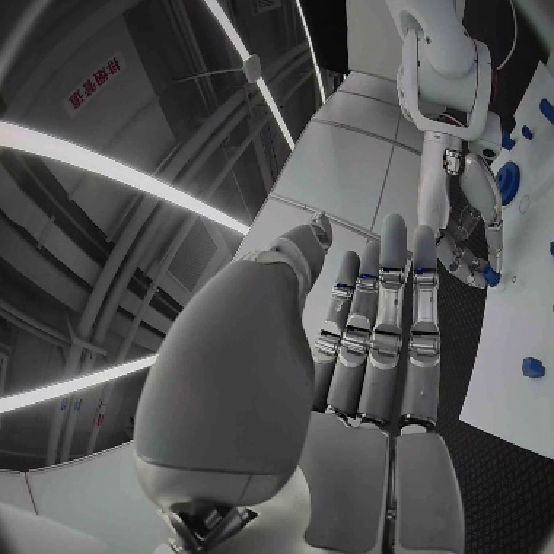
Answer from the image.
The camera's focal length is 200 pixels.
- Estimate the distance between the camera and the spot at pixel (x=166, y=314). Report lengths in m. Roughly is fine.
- That's 2.9 m.
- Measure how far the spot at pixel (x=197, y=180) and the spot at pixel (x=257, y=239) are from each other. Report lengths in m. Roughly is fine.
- Looks like 1.7 m.
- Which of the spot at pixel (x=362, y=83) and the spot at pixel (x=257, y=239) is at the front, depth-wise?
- It looks like the spot at pixel (x=257, y=239) is nearer.
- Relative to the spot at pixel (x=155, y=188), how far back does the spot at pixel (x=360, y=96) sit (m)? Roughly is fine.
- About 0.7 m.
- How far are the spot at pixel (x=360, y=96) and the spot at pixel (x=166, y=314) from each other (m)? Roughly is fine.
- That's roughly 3.7 m.
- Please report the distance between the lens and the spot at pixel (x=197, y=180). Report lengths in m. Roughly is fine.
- 2.6 m or so.
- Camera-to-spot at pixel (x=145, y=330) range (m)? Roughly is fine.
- About 2.6 m from the camera.
